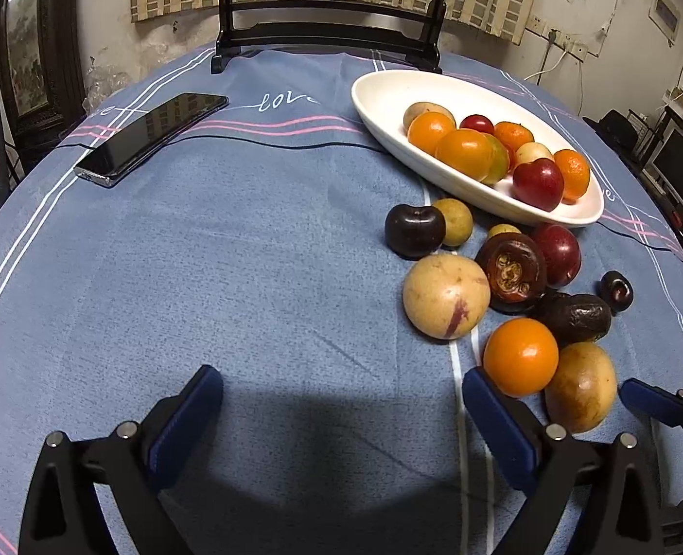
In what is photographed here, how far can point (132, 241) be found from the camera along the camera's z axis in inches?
5.65

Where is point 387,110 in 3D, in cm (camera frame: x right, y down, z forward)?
(4.4, -15.8, 24.9)

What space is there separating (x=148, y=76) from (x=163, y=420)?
46.2 cm

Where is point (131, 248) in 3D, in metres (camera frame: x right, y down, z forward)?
(-0.121, -0.017, 0.141)

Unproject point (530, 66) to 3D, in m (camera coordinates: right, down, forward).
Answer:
(0.763, -0.856, 0.796)

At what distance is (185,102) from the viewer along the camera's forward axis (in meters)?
0.242

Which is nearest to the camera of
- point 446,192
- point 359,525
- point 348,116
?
point 359,525

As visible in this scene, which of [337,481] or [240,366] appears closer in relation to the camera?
[337,481]

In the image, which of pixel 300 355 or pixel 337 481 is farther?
pixel 300 355

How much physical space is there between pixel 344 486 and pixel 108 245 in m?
0.179

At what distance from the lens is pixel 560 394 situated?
0.331 feet

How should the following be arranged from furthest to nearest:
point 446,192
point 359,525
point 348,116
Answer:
point 348,116, point 446,192, point 359,525

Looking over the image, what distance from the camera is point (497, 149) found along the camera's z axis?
0.576ft

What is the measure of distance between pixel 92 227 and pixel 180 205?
69mm

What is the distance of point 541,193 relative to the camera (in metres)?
0.170

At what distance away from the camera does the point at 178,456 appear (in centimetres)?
6.7

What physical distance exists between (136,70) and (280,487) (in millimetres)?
1474

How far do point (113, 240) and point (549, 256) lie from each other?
25.8cm

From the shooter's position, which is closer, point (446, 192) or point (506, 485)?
point (506, 485)

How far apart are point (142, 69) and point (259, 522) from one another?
146.3 cm

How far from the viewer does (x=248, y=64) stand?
346mm

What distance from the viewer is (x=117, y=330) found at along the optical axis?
113 mm

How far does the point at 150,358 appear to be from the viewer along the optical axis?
0.357 feet
